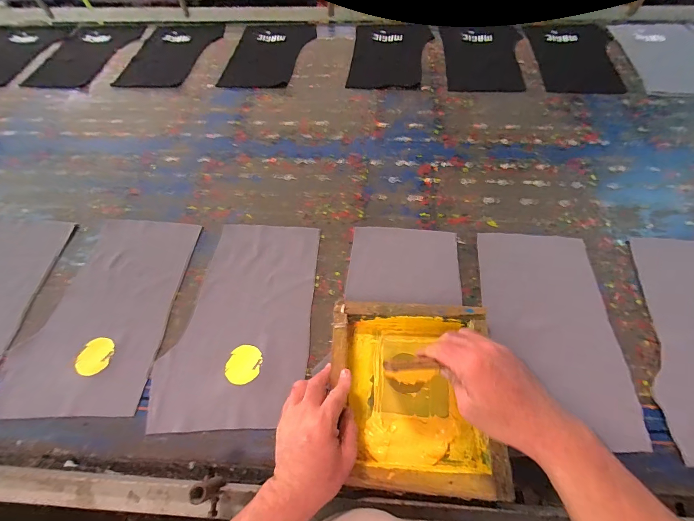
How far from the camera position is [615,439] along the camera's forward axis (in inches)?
17.35

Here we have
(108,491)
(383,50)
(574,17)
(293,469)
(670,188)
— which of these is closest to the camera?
(293,469)

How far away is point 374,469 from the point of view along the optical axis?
0.402 metres

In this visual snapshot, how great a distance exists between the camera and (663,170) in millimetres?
673

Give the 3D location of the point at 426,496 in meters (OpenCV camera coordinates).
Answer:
(0.100, 0.296, 0.396)

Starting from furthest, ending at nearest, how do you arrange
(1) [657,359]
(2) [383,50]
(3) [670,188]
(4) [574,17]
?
1. (4) [574,17]
2. (2) [383,50]
3. (3) [670,188]
4. (1) [657,359]

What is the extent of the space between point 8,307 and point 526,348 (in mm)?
914

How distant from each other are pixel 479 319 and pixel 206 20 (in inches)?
49.36

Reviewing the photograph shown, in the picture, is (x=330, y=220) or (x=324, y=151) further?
(x=324, y=151)

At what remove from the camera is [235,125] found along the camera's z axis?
0.775m

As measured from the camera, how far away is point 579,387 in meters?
0.479

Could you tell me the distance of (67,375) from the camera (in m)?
0.506

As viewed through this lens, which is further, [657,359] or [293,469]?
[657,359]

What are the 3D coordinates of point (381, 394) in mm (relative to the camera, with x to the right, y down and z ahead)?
(53, 204, 481)

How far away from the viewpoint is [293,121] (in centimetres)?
77.1

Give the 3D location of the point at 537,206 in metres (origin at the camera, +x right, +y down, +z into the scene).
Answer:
(0.389, -0.110, 0.643)

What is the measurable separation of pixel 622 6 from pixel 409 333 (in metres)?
1.204

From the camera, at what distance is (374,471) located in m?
0.401

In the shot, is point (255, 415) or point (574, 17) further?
point (574, 17)

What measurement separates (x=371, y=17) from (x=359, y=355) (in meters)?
1.097

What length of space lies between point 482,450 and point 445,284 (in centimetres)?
25.4

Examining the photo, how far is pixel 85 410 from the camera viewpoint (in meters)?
0.489

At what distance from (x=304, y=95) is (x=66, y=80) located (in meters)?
0.771
